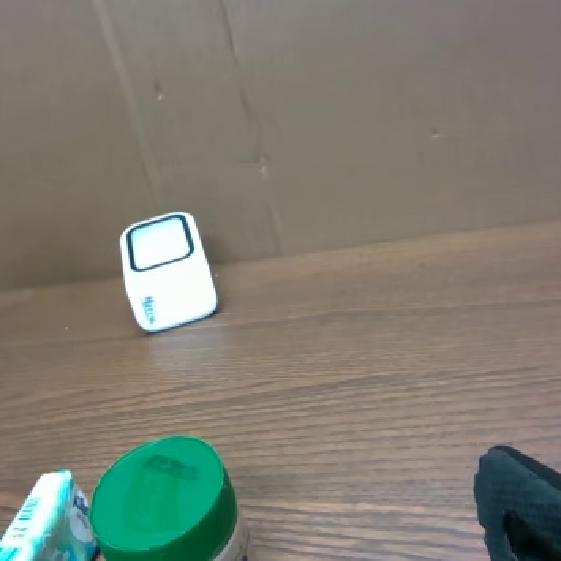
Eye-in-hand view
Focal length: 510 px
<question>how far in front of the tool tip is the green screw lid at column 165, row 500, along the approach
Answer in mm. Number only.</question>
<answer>96</answer>
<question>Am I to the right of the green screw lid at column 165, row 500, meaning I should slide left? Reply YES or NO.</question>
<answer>YES</answer>
